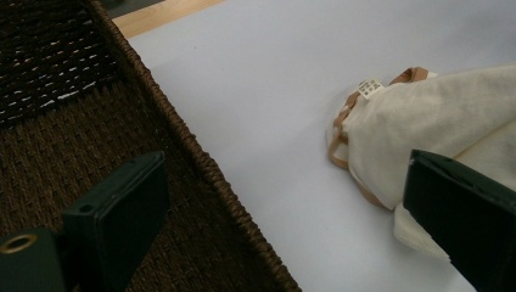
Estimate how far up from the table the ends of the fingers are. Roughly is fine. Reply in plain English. The fingertips are 13 cm off the table.
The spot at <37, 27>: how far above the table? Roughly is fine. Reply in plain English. The spot at <37, 27> is 9 cm above the table.
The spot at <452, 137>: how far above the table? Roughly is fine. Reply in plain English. The spot at <452, 137> is 10 cm above the table.
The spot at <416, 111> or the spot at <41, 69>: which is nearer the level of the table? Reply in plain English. Of the spot at <416, 111> and the spot at <41, 69>, the spot at <41, 69> is lower.
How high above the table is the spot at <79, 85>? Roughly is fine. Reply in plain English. Measured up from the table, the spot at <79, 85> is at 2 cm.
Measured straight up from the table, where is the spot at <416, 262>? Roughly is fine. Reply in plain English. Measured up from the table, the spot at <416, 262> is at 0 cm.
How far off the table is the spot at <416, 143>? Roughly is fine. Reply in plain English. Relative to the table, the height of the spot at <416, 143> is 8 cm.
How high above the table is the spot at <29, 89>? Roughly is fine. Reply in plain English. Relative to the table, the height of the spot at <29, 89> is 4 cm.
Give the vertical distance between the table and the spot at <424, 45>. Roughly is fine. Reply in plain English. Measured up from the table, the spot at <424, 45> is at 0 cm.
